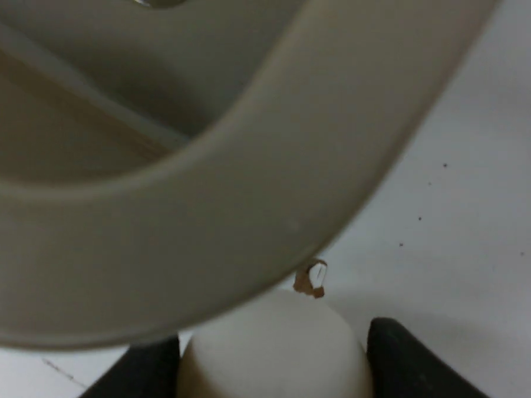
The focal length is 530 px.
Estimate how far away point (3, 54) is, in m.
0.15
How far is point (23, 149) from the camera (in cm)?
14.3
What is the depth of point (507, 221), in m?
0.14
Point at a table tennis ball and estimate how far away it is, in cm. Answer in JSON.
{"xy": [273, 366], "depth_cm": 9.4}
